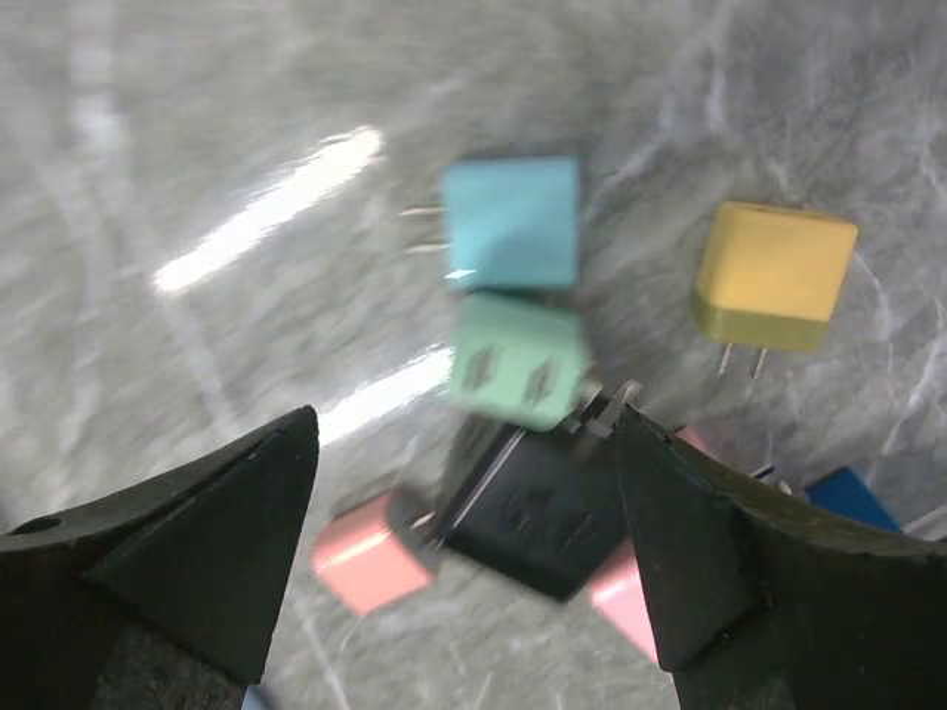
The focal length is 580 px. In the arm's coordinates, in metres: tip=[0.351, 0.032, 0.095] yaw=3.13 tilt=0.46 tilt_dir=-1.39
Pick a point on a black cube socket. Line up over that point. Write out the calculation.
Black cube socket: at (530, 509)
Where the gripper would land: (475, 378)
Offset right in the picture ≈ 0.018 m
Offset up in the picture ≈ -0.048 m
Picture right, in the arm's axes = (cos(yaw), sin(yaw)) = (cos(3.13), sin(3.13)) = (-1.000, 0.012)
Picture up, in the arm's axes = (-sin(yaw), cos(yaw)) = (-0.012, -1.000)
Move = offset right × picture right + offset up × picture up = 0.018 × (-1.000, 0.012) + (-0.048) × (-0.012, -1.000) = (-0.017, 0.048) m
New position = tip + move = (0.351, 0.032) + (-0.017, 0.048) = (0.334, 0.080) m
Distance to move = √((-0.017)² + 0.048²) = 0.051 m
Lined up already (within 0.02 m)? 0.051 ≥ 0.02, so no
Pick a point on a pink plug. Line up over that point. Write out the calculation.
Pink plug: at (373, 558)
Where the gripper would land: (475, 378)
Offset right in the picture ≈ -0.049 m
Offset up in the picture ≈ -0.106 m
Picture right, in the arm's axes = (cos(yaw), sin(yaw)) = (cos(3.13), sin(3.13)) = (-1.000, 0.012)
Picture up, in the arm's axes = (-sin(yaw), cos(yaw)) = (-0.012, -1.000)
Move = offset right × picture right + offset up × picture up = -0.049 × (-1.000, 0.012) + (-0.106) × (-0.012, -1.000) = (0.050, 0.105) m
New position = tip + move = (0.351, 0.032) + (0.050, 0.105) = (0.401, 0.137) m
Distance to move = √(0.050² + 0.105²) = 0.116 m
Lined up already (within 0.02 m)? 0.116 ≥ 0.02, so no
